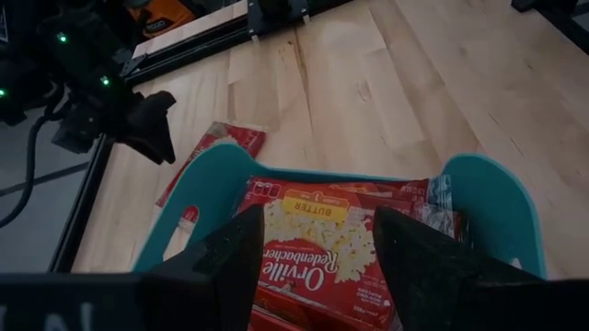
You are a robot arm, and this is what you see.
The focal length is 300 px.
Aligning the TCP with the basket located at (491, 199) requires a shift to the right.
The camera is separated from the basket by 204mm.
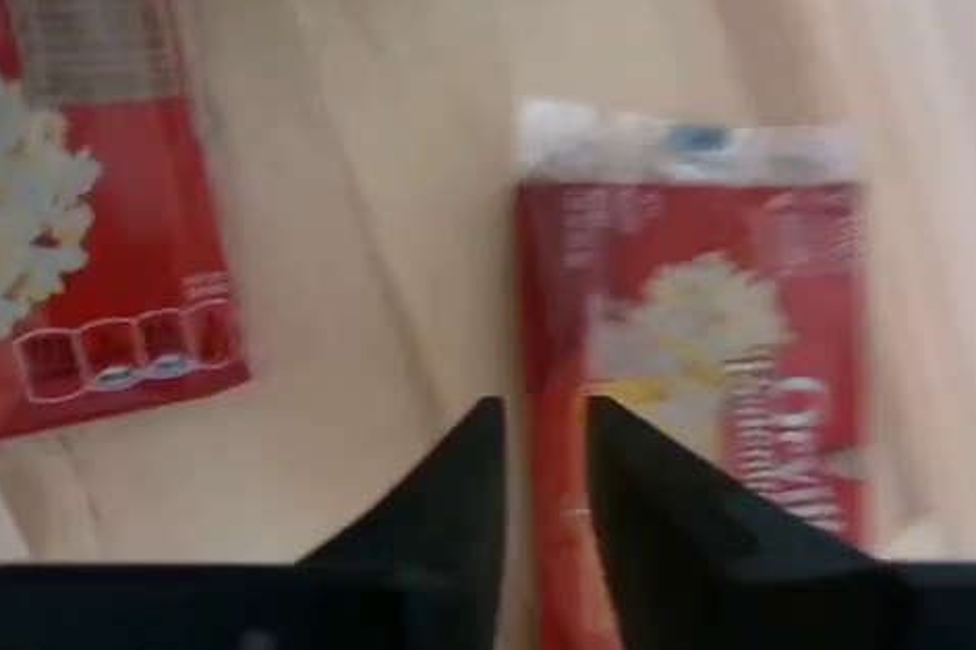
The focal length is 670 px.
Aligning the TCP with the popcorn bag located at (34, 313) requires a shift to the left.
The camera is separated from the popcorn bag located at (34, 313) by 134mm.
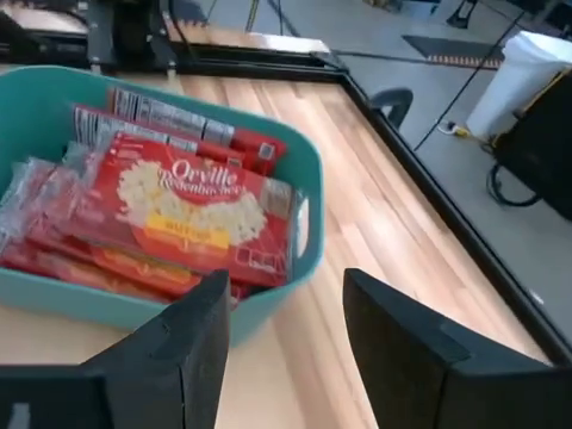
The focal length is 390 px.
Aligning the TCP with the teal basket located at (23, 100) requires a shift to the left.
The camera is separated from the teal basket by 327mm.
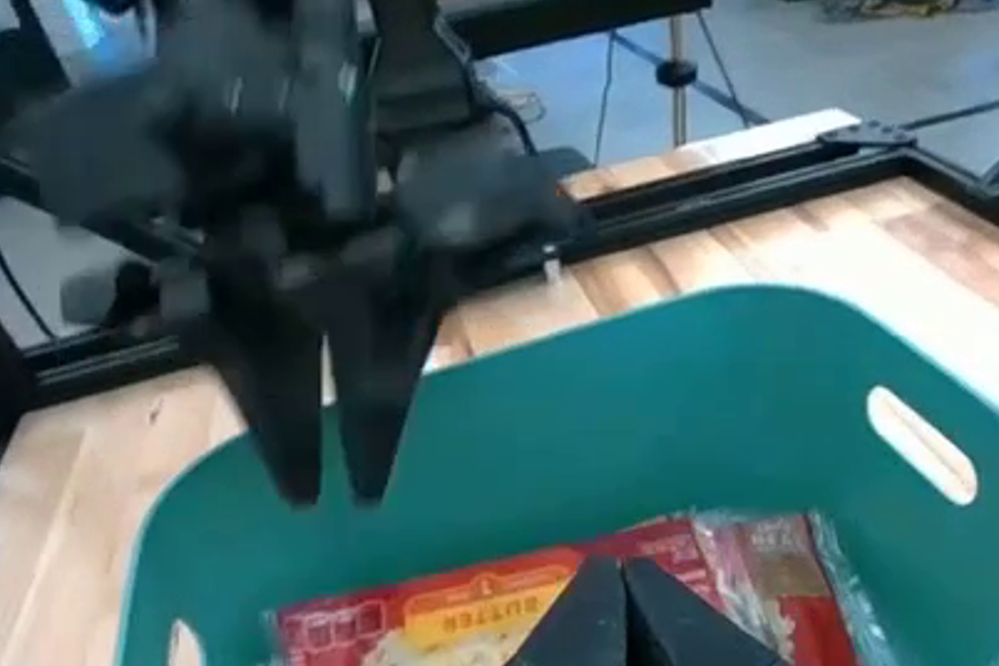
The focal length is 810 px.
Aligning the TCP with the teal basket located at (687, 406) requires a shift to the right.
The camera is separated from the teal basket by 351mm.
